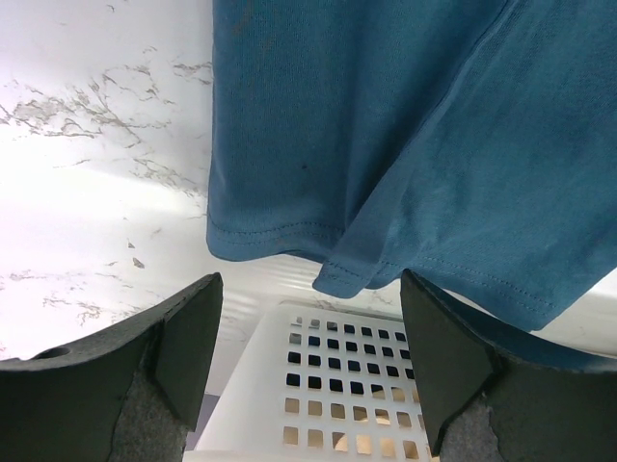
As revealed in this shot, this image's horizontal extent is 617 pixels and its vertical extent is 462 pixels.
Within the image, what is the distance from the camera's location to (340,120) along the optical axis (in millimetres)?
150

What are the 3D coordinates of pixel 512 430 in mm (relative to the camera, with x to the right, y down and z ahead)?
(35, 35, 67)

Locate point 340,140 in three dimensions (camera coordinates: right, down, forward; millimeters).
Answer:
(11, -38, 155)

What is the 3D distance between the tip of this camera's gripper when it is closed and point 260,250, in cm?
4.2

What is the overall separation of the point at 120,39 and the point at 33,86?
0.05 metres

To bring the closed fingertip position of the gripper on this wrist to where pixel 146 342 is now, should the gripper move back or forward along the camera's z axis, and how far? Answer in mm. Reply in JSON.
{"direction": "back", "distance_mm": 67}

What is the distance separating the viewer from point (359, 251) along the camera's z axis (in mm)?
166

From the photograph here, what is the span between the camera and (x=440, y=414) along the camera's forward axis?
0.339 ft

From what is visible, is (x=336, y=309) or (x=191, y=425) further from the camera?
(x=336, y=309)

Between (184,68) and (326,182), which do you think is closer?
(184,68)

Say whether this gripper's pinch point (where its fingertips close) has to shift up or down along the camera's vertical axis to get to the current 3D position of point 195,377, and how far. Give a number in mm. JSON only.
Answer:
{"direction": "down", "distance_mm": 26}

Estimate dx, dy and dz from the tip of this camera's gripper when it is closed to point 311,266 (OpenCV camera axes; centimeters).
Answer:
(0.0, 0.1, 6.8)

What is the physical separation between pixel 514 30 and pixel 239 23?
91mm

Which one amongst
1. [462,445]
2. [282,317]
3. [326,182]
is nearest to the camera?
[462,445]

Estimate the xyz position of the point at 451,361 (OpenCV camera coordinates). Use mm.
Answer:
(34, 32, 94)

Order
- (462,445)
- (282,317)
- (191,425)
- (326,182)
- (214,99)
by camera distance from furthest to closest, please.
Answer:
(282,317) → (326,182) → (214,99) → (191,425) → (462,445)

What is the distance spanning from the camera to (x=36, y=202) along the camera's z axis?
0.20 m

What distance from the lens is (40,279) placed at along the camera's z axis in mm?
242

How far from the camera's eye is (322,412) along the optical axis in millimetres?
168

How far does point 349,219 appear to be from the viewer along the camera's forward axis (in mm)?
180

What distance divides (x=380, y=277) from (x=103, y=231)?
153 mm

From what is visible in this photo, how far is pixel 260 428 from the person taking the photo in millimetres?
155

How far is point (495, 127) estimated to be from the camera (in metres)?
0.15

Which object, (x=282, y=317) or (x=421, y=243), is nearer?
(x=421, y=243)

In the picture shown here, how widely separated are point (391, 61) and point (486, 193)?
0.251ft

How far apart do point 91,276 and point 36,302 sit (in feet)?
0.20

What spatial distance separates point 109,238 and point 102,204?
0.03 m
